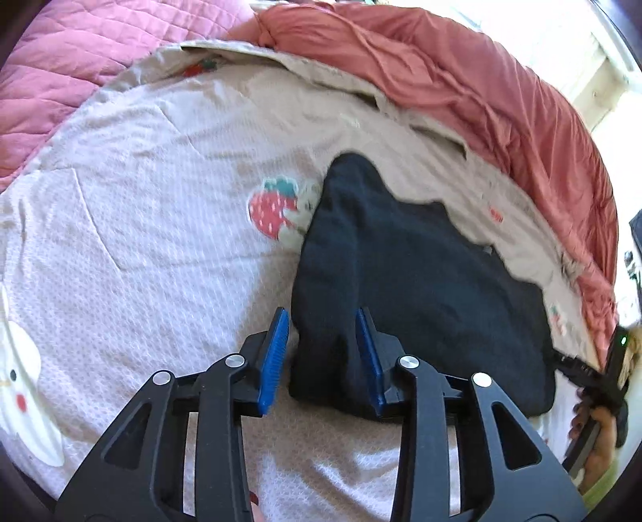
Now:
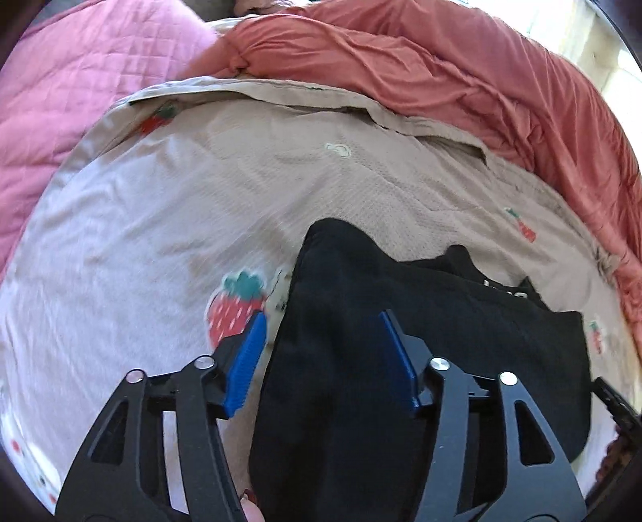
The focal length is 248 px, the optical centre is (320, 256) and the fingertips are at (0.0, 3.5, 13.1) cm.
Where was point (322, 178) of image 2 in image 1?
[338, 134]
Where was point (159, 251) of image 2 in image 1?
[207, 154]
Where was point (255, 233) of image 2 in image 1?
[289, 155]
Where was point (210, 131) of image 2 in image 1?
[249, 85]
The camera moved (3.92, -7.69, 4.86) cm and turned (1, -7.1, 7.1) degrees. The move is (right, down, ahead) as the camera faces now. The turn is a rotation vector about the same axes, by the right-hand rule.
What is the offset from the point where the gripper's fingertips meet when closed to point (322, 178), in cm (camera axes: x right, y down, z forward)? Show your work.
Match in image 1: (338, 134)
Lens distortion: too large to triangulate
Depth ≈ 24.6 cm
Right of the camera ≈ 0.2 cm
Down from the camera ≈ -8.0 cm
From the fingertips = (right, down, depth) − fingertips = (0.2, -8.0, 24.6) − (0.0, 3.5, 13.1) = (0.2, -11.5, 11.5) cm
Between the fingers? no
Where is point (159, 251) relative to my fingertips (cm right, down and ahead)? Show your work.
Match in image 1: (207, 154)
Lens distortion: too large to triangulate
Depth ≈ 17.2 cm
Right of the camera ≈ -13.2 cm
Down from the camera ≈ -0.5 cm
From the fingertips = (right, down, depth) − fingertips = (-13.2, -0.5, 17.2) − (0.0, 3.5, 13.1) = (-13.2, -4.0, 4.1) cm
Between the fingers? no
